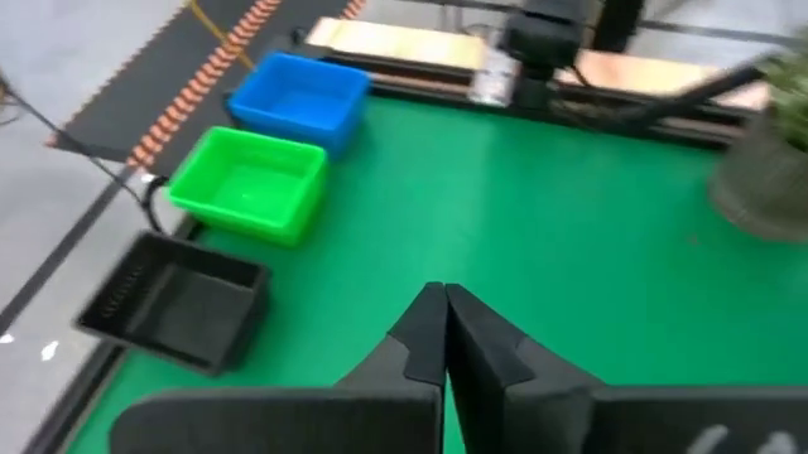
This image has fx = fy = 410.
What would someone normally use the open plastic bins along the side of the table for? Storing or sorting small items
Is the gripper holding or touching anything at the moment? No, the gripper doesn't appear to be holding or touching anything.
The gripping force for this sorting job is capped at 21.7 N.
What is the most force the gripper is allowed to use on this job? 21.7 N
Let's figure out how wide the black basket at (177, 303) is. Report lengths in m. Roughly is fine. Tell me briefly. I'd put it at 0.16 metres.
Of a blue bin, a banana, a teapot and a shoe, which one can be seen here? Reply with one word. Bin
